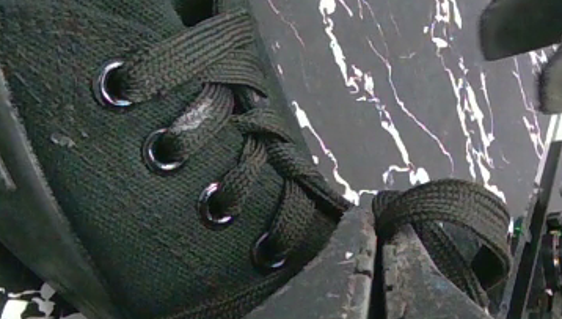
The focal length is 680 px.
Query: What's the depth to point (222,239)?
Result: About 14.9 cm.
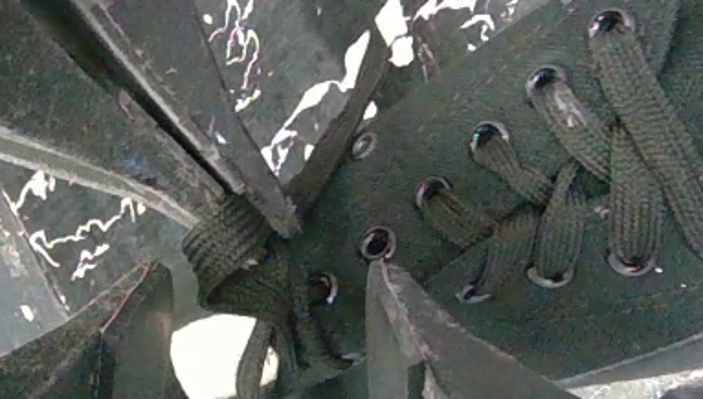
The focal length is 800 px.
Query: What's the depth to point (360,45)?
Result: About 23.2 cm.
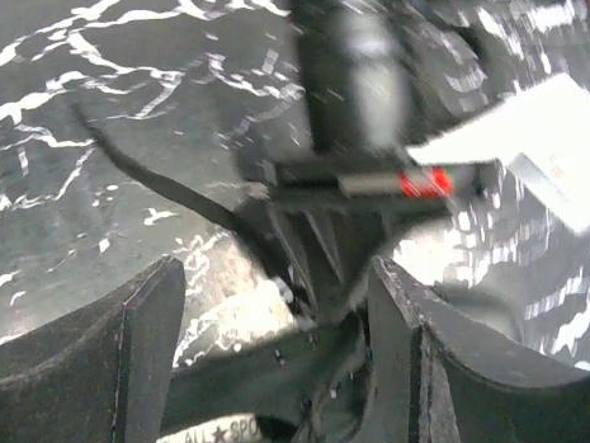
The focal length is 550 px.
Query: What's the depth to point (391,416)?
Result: About 10.4 cm.
